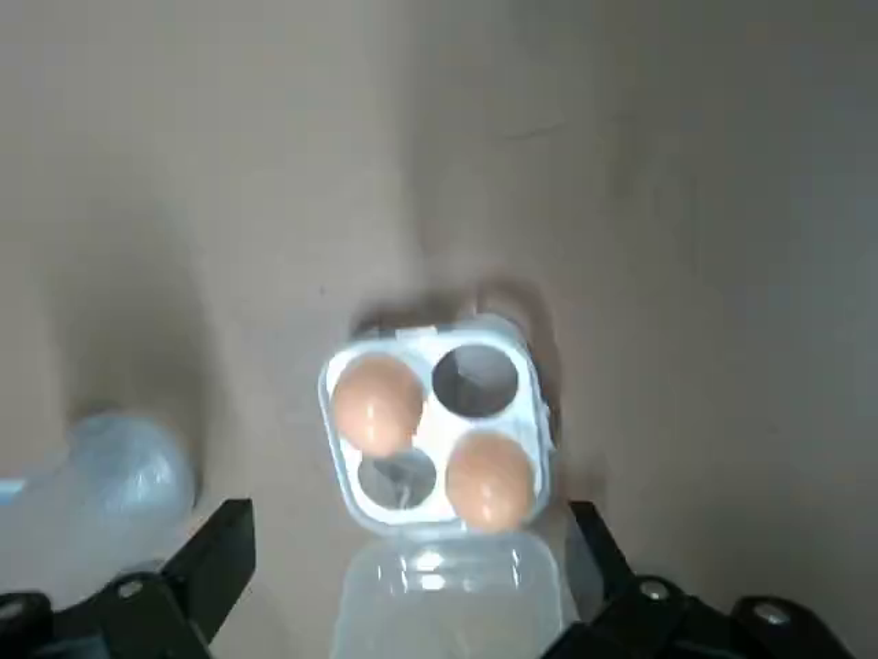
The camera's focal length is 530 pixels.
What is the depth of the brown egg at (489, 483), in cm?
24.0
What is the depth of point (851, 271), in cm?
24.1
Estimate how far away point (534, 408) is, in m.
0.252
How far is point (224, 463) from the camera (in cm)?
31.5
